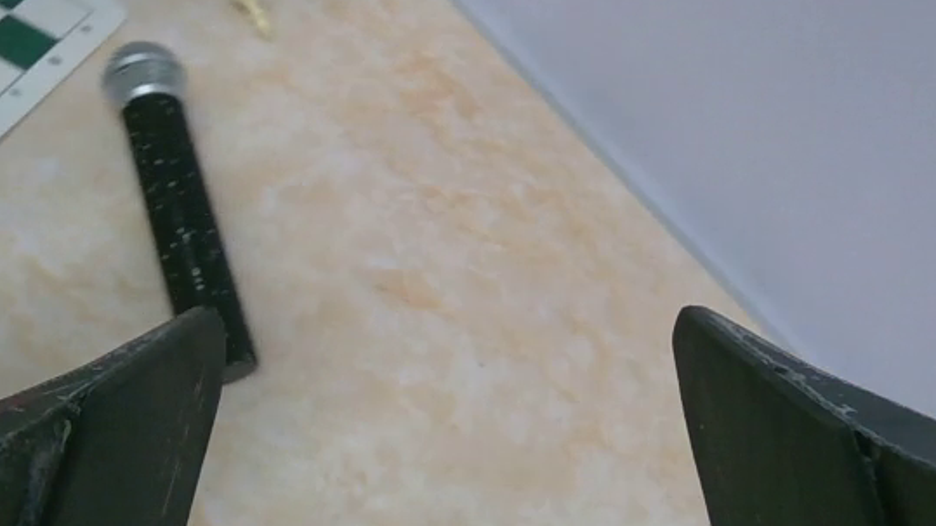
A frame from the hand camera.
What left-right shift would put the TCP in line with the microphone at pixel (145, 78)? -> left by 199 millimetres
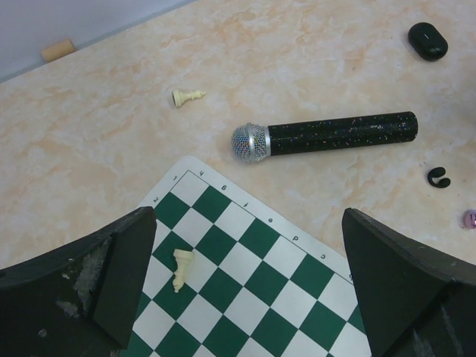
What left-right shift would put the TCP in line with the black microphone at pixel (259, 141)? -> right by 16 millimetres
